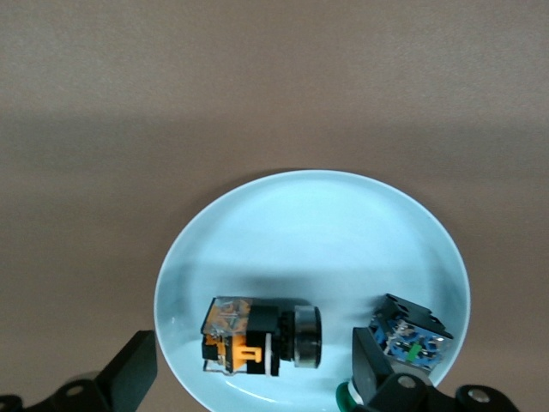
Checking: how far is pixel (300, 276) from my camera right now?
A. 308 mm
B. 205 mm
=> B.
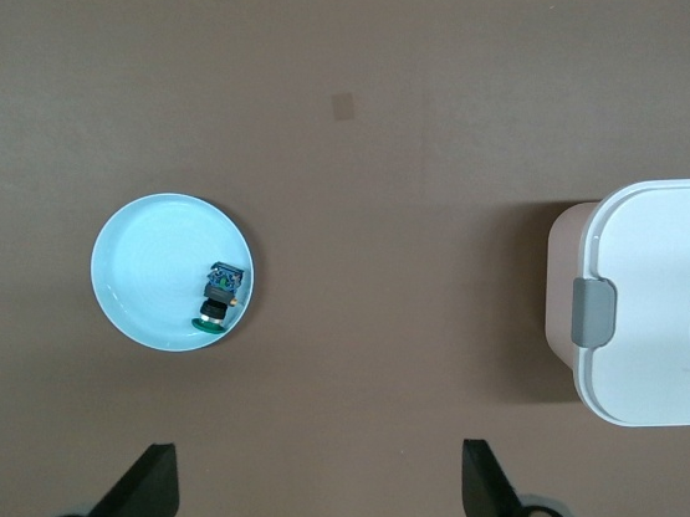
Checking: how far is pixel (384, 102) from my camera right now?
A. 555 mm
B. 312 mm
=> A.
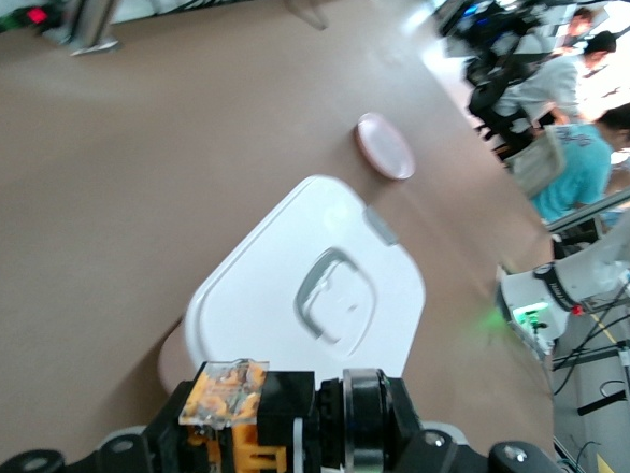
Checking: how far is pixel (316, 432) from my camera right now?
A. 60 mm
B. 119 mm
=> B.
